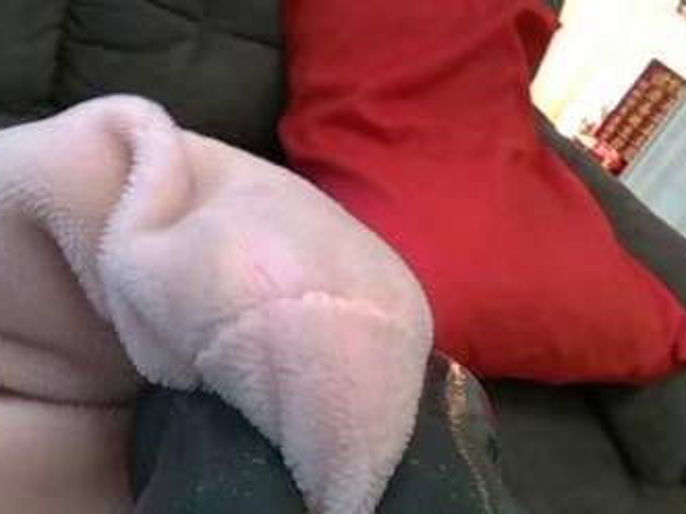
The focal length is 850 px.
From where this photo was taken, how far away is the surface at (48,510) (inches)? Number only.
3.7
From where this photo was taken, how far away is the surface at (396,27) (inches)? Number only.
37.4
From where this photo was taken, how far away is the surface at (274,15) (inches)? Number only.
37.8
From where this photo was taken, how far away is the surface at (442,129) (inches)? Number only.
36.5
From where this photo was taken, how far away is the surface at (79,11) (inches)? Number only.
34.5
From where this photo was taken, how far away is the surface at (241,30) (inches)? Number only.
37.5
